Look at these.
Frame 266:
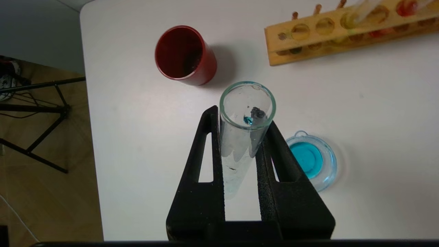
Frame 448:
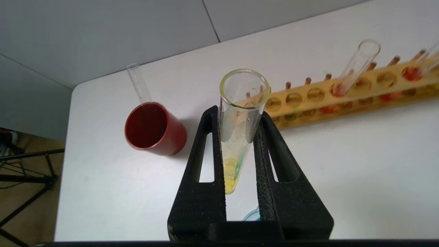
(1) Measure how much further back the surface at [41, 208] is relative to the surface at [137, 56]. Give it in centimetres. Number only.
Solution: 93
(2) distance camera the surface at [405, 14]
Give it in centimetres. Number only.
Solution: 40
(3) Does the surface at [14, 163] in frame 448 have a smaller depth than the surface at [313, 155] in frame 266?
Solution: No.
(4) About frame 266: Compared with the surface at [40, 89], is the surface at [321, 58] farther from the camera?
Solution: No.
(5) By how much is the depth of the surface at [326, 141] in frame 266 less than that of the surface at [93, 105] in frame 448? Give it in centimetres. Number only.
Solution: 17
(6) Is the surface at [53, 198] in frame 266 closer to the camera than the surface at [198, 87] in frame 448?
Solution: No.
